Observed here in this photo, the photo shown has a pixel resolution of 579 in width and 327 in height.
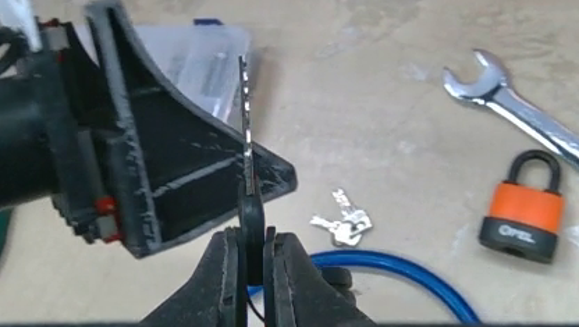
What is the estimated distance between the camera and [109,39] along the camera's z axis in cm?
21.8

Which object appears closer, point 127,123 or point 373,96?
point 127,123

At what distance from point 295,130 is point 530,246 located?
0.202 meters

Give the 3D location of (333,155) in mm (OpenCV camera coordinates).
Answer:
(34, -7, 478)

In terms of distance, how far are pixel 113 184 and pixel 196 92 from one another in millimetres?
270

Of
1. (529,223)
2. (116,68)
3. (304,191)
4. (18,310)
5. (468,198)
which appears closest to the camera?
(116,68)

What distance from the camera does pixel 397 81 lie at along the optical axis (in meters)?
0.479

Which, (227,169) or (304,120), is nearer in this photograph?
(227,169)

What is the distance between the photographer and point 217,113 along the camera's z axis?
1.587 ft

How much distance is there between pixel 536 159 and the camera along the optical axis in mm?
414

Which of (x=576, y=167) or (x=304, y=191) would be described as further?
(x=304, y=191)

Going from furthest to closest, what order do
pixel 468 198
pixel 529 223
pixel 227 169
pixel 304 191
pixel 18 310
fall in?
pixel 18 310 > pixel 304 191 > pixel 468 198 > pixel 529 223 > pixel 227 169

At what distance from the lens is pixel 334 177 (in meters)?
0.471

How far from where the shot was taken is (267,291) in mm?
100

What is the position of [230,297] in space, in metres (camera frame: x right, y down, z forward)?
(-0.010, 0.021, 0.098)

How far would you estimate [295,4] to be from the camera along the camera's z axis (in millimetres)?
543

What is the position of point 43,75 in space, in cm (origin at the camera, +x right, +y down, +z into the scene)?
(-9.6, -3.4, 23.1)

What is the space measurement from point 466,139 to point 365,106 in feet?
0.275

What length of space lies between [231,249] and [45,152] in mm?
148

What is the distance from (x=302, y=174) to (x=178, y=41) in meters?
0.163

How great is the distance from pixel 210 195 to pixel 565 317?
9.81 inches

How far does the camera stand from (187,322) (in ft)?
0.283

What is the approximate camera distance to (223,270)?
111 millimetres
